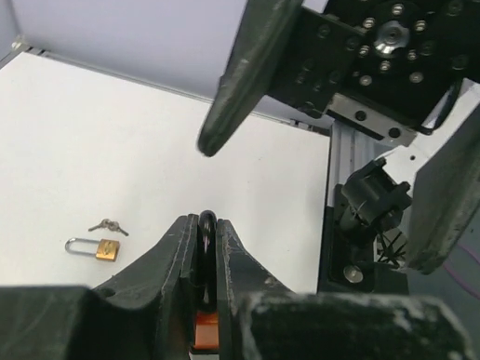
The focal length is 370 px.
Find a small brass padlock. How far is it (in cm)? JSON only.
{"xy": [107, 249], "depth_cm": 51.6}
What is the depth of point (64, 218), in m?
0.549
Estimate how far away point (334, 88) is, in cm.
19.2
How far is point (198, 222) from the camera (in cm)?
13.4
